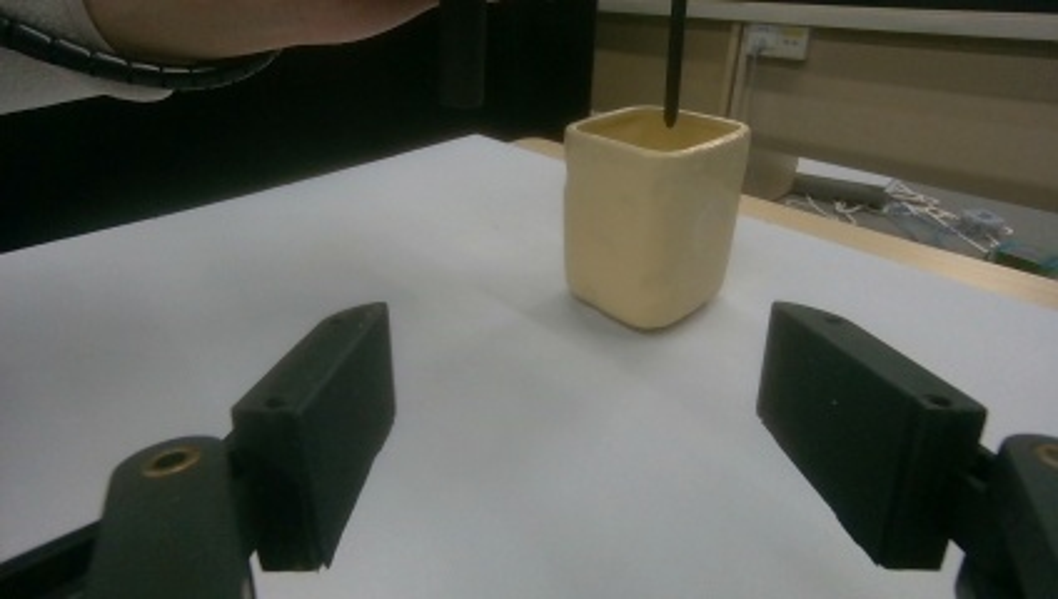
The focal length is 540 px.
[request] Is the cup small enough across to fit a 22 cm opening? Answer yes or no.
[reply] Yes.
